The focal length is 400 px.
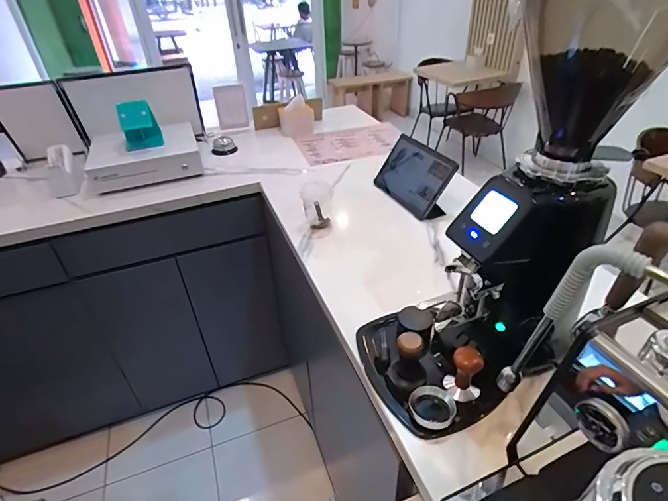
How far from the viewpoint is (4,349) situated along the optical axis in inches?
46.38

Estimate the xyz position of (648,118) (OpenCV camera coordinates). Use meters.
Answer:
(1.454, -0.608, 1.841)

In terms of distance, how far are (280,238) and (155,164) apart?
46.7 cm

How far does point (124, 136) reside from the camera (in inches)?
46.78

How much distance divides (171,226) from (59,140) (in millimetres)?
466

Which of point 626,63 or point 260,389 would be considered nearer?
point 626,63

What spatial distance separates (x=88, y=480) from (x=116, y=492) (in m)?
0.109

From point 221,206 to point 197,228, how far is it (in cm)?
10.1

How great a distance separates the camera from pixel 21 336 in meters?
1.185

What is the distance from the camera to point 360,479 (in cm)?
156.6

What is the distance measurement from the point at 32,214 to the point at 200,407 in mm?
936

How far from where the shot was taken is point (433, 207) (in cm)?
102.7

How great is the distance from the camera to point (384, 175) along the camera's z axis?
118.5 cm

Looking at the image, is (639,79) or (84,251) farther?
(84,251)

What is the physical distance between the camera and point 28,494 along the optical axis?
1340mm

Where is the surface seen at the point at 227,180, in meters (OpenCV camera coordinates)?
(-0.331, -0.218, 1.240)

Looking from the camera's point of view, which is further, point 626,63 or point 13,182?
point 13,182

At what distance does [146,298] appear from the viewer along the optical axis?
132.3 centimetres

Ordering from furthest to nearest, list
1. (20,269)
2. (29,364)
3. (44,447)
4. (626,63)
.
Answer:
(44,447) → (29,364) → (20,269) → (626,63)

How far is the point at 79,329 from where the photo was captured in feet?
4.171

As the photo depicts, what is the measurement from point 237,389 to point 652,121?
7.313 ft

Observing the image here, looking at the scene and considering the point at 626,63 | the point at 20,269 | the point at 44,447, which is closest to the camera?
the point at 626,63

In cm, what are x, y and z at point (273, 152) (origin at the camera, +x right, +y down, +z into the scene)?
(-22.6, -36.7, 148.6)
